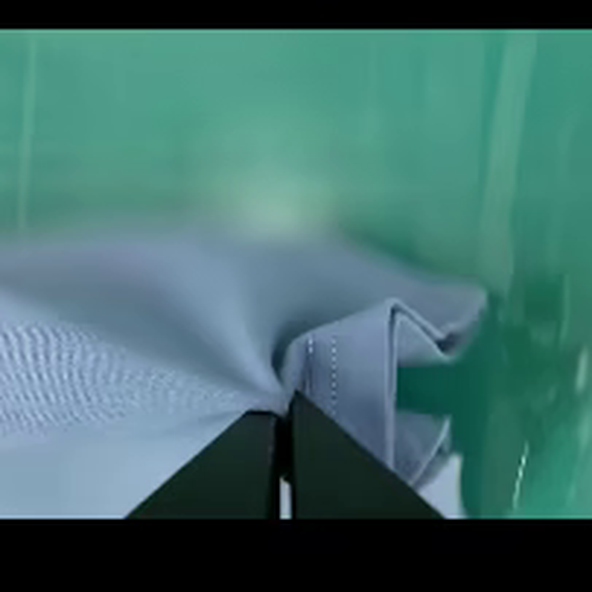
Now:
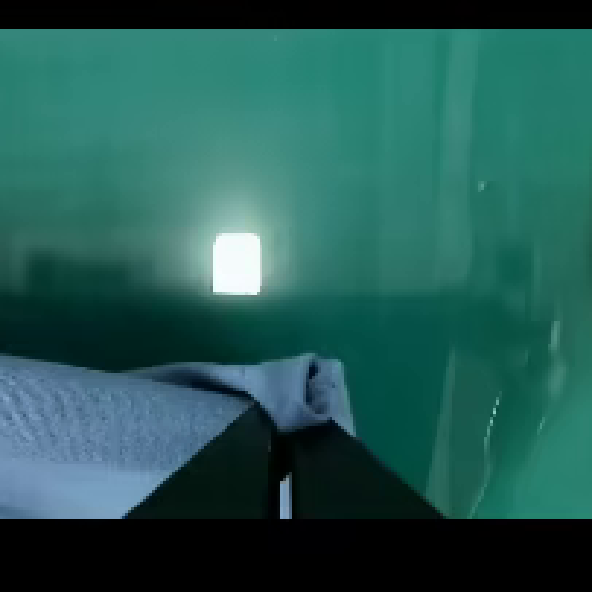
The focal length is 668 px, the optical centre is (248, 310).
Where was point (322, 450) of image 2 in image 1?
on the gripper
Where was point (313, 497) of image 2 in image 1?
on the gripper
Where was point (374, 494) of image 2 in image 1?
on the gripper
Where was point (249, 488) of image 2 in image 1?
on the gripper
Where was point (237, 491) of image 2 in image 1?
on the gripper
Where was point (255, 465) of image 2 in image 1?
on the gripper
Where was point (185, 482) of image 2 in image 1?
on the gripper
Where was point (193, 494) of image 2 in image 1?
on the gripper
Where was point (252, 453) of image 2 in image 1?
on the gripper
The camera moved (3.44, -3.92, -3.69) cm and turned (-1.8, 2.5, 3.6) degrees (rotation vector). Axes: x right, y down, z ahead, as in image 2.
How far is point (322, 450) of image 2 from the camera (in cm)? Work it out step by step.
Match in image 1: it moves with the camera, so can't triangulate
Estimated depth ~ 13.0 cm
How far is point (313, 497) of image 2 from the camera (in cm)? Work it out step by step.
Match in image 1: it moves with the camera, so can't triangulate
Estimated depth ~ 11.3 cm
